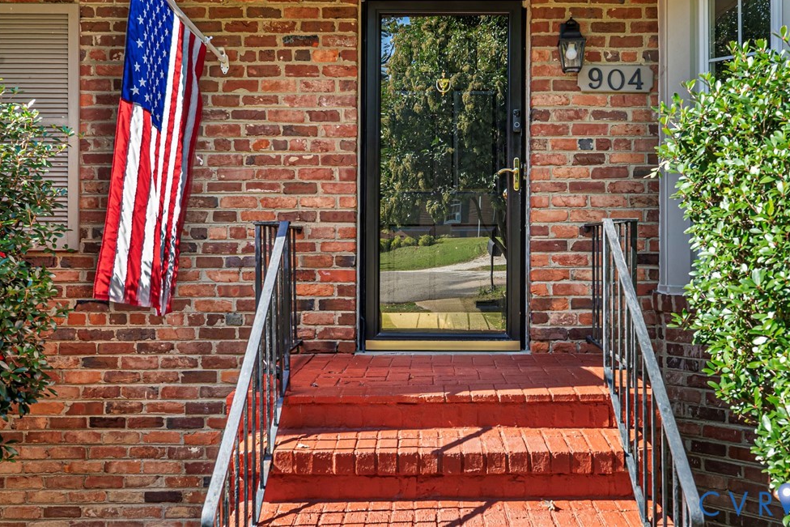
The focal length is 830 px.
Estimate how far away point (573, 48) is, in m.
4.641
